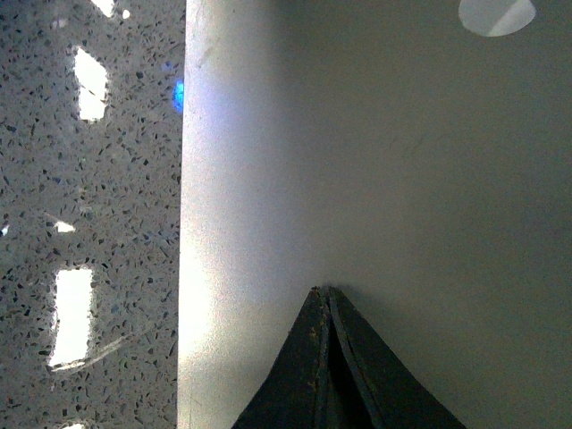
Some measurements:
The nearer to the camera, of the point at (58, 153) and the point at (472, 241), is the point at (472, 241).
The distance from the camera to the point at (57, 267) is 12.1 cm.
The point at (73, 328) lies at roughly 11.7 cm from the camera.
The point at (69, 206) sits 12.4 cm from the camera.
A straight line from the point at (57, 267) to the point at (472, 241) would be 13.5 cm long.
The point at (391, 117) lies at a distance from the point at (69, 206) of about 11.4 cm.
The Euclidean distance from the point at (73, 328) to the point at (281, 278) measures 7.2 cm.
